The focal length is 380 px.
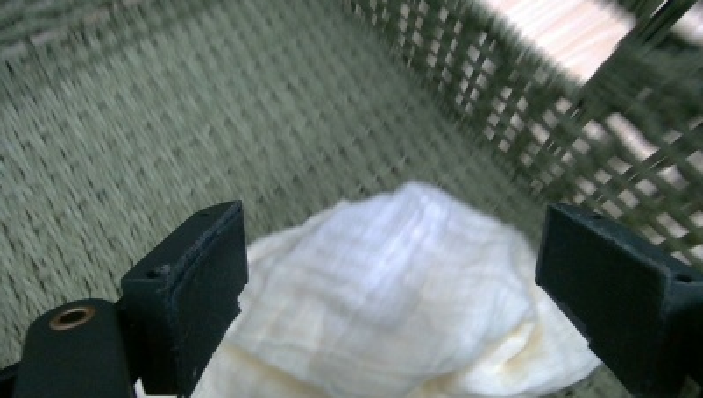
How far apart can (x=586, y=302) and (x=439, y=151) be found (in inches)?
5.07

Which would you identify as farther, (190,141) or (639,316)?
(190,141)

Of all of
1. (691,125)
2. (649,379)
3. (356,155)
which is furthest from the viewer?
(356,155)

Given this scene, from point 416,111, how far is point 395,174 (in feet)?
0.131

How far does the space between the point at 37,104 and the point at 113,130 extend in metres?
0.051

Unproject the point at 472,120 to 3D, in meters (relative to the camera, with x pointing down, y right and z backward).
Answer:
(-0.040, 0.062, -0.192)

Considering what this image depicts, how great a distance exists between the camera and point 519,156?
0.581ft

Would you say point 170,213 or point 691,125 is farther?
point 170,213

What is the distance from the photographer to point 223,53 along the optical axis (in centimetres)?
22.9

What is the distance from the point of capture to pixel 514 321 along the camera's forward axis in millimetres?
145

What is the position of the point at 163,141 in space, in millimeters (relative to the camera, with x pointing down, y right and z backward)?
(-31, -102, -208)

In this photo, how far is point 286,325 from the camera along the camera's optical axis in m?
0.149

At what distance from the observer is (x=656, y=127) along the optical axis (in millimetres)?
112

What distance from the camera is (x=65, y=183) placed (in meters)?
0.201

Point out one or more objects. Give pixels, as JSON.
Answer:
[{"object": "cloth", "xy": [391, 304]}]

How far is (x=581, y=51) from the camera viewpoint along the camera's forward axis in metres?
0.223

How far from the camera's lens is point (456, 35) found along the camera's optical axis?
0.166 meters

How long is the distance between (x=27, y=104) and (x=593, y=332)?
11.32 inches
